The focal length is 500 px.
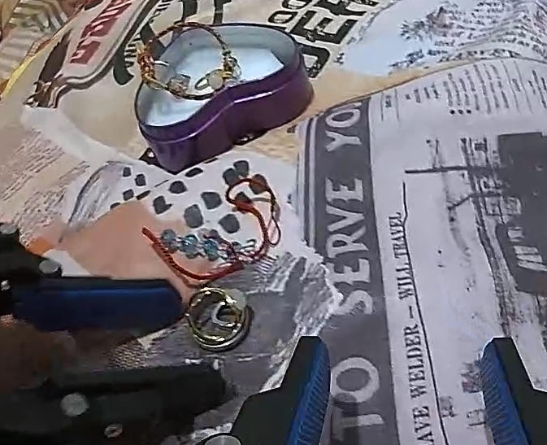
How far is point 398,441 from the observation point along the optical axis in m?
0.131

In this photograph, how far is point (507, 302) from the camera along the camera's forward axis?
6.30 inches

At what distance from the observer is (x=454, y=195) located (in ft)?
0.645

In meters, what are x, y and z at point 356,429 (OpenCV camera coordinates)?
(0.022, 0.061, 0.137)

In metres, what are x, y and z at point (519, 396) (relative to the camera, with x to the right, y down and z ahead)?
(0.046, 0.034, 0.085)

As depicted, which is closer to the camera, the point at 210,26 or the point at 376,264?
the point at 376,264

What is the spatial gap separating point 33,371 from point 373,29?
0.918 feet

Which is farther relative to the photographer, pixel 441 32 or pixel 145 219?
pixel 441 32

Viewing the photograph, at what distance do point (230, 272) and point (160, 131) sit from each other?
0.107m

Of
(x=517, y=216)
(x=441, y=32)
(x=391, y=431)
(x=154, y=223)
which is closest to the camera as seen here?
(x=391, y=431)

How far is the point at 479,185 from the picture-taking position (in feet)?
0.647

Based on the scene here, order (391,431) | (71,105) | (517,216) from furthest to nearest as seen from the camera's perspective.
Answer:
1. (71,105)
2. (517,216)
3. (391,431)

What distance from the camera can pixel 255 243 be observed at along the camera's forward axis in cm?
19.9

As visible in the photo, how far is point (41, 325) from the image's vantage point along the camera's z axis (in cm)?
15.3

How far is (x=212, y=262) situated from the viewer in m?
0.196

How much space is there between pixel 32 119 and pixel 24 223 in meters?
0.120

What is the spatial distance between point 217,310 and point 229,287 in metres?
0.011

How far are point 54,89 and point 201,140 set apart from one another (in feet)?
0.552

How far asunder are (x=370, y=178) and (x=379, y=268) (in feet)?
0.155

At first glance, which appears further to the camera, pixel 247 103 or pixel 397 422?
pixel 247 103

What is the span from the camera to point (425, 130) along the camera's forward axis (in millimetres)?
215

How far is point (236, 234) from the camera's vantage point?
20.3 centimetres

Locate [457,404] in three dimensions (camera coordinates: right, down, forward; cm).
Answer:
(5.3, 5.6, 13.7)
